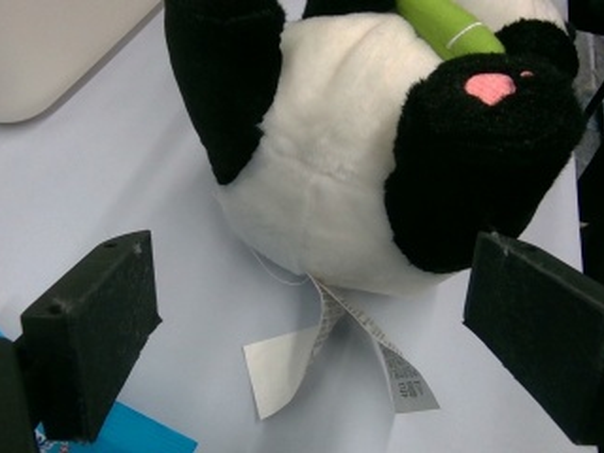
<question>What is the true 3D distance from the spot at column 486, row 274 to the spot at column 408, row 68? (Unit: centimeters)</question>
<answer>About 8.9 cm.</answer>
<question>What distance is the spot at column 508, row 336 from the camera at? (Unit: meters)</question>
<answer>Roughly 0.087 m from the viewpoint.</answer>
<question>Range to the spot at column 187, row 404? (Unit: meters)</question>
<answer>About 0.182 m from the camera.</answer>
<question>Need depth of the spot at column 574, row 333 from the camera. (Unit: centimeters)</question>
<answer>The camera is 7.2 cm from the spot at column 574, row 333.</answer>
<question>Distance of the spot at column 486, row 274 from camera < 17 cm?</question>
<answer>Yes</answer>
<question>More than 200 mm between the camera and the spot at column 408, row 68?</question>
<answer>No</answer>
